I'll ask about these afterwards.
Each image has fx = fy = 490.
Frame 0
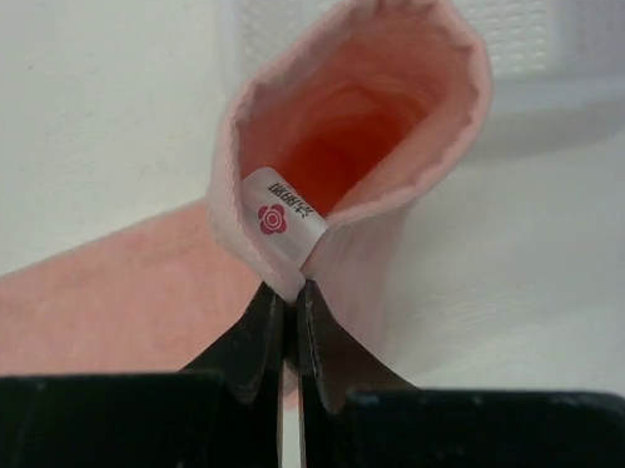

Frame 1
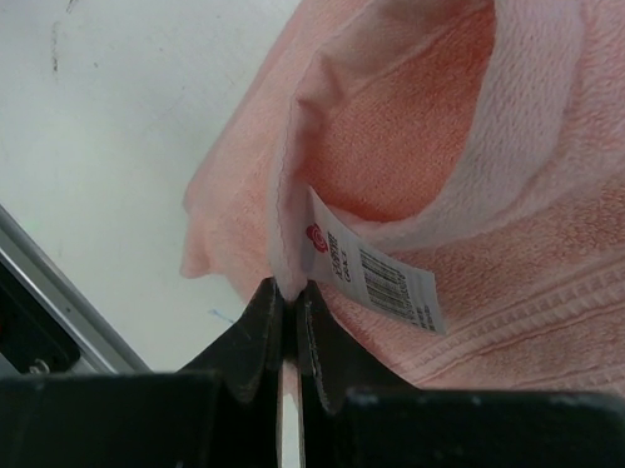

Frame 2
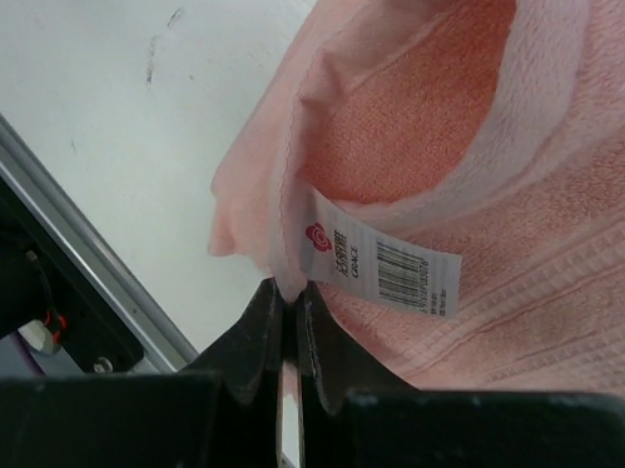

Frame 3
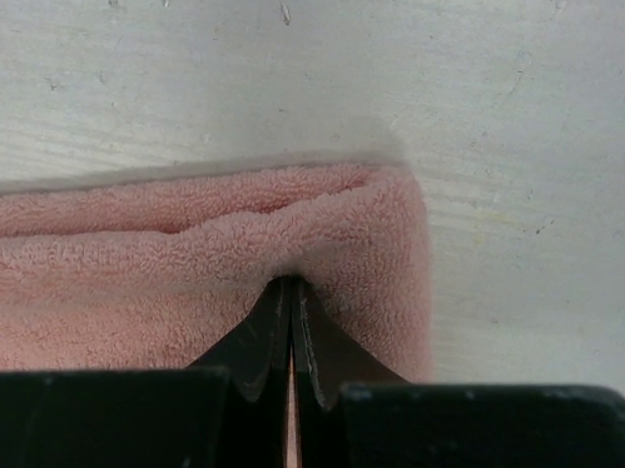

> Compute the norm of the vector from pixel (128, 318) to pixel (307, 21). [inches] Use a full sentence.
The segment joining pixel (128, 318) and pixel (307, 21) has a length of 3.8in.
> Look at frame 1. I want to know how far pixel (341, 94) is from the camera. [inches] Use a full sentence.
The estimated depth of pixel (341, 94) from the camera is 5.4in.
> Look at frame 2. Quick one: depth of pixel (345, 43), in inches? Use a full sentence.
The range from the camera to pixel (345, 43) is 4.9in.
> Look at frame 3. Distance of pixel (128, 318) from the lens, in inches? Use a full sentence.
Seen from the camera, pixel (128, 318) lies at a depth of 5.7in.
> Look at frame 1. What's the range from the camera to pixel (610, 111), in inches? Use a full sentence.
Pixel (610, 111) lies at roughly 4.4in from the camera.
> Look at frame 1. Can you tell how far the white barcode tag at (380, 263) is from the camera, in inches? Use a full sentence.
The white barcode tag at (380, 263) appears at a camera distance of 5.2in.
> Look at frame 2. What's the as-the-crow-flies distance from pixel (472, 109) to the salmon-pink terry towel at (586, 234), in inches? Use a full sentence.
Between pixel (472, 109) and the salmon-pink terry towel at (586, 234), the distance is 1.7in.
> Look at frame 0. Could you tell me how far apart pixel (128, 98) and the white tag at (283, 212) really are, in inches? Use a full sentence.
Taking depth into account, pixel (128, 98) and the white tag at (283, 212) are 13.2in apart.
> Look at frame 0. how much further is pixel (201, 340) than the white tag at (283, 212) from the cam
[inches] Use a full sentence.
The depth of pixel (201, 340) exceeds that of the white tag at (283, 212) by 10.7in.
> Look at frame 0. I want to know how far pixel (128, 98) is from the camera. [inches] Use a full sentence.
The distance from the camera to pixel (128, 98) is 16.3in.
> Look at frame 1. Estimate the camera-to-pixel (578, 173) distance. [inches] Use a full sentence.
The z-distance from the camera to pixel (578, 173) is 4.7in.
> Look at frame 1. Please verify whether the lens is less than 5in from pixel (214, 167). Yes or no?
no
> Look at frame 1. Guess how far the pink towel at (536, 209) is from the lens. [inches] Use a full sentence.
Looking through the camera, the pink towel at (536, 209) is about 5.0in away.
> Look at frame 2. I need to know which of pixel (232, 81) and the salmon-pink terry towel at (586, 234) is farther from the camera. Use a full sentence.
Looking at pixel (232, 81) and the salmon-pink terry towel at (586, 234), the one further back is pixel (232, 81).
